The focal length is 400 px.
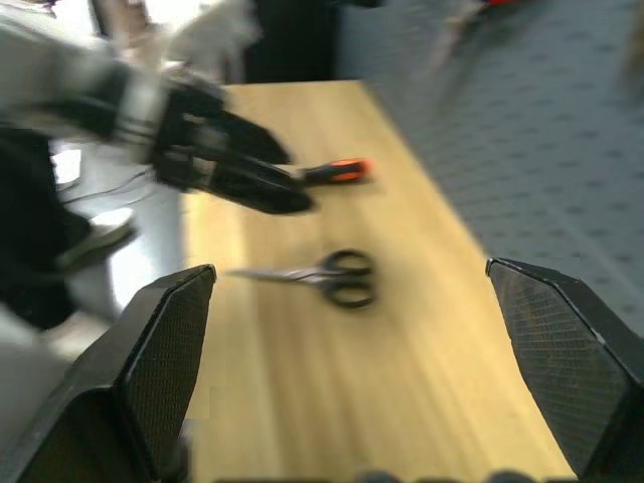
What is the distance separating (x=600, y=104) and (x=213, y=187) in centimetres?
25.7

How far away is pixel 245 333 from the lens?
1.063 ft

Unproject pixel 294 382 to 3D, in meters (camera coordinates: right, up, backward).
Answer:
(-0.017, -0.105, -0.298)

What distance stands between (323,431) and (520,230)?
0.761 ft

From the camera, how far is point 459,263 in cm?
38.6

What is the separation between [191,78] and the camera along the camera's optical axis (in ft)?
0.729

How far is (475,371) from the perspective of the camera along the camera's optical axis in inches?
12.22

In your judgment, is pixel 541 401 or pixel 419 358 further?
pixel 419 358

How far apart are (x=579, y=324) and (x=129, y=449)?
0.079 meters

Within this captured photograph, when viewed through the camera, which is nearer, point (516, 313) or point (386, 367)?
point (516, 313)

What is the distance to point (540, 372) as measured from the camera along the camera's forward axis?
0.082 m

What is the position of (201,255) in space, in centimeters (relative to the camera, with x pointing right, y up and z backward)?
(-11.0, -1.1, -38.0)

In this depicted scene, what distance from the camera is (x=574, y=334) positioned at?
0.071 meters

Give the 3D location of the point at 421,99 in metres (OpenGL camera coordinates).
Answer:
(0.124, 0.172, -0.470)

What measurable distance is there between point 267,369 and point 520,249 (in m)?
0.238

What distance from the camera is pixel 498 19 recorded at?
0.330 metres

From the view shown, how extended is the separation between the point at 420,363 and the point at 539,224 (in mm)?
149

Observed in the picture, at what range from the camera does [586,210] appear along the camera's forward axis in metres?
0.277

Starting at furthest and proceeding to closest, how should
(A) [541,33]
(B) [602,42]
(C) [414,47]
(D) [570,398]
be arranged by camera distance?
(C) [414,47], (A) [541,33], (B) [602,42], (D) [570,398]

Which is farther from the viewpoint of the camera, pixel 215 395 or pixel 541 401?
pixel 215 395

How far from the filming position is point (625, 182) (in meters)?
0.247

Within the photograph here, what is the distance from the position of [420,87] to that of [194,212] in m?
0.298

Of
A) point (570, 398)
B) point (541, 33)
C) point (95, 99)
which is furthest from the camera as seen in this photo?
point (541, 33)
